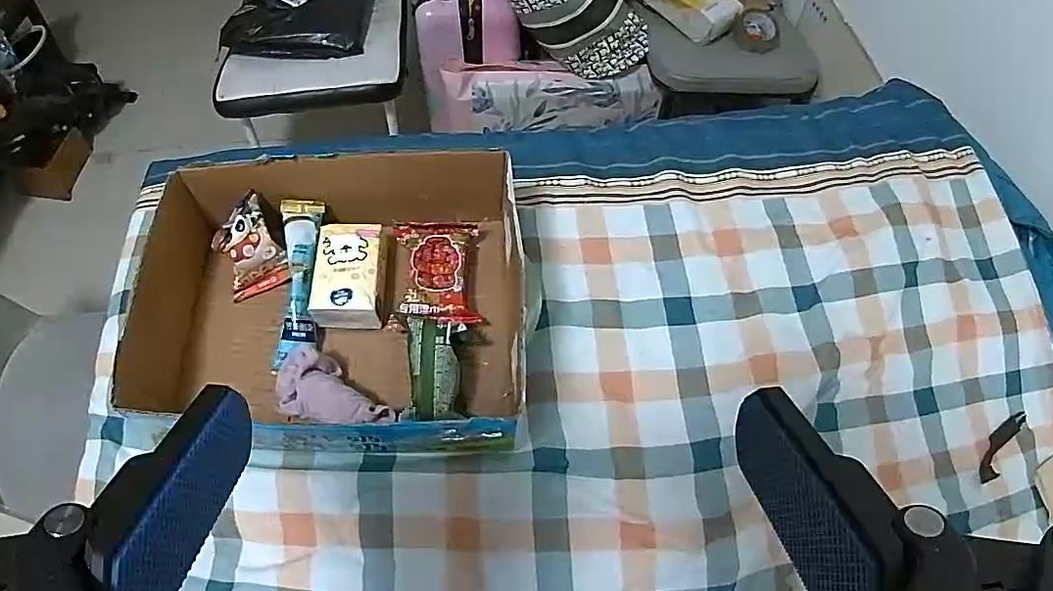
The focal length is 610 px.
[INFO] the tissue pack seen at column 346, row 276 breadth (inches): 2.7
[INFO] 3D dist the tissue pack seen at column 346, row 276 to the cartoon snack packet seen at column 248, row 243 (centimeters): 10.7
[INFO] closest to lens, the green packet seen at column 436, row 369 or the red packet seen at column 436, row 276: green packet
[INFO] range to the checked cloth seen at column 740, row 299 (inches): 22.3
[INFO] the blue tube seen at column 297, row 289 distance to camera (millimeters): 545
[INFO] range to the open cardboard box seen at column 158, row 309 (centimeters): 49.9
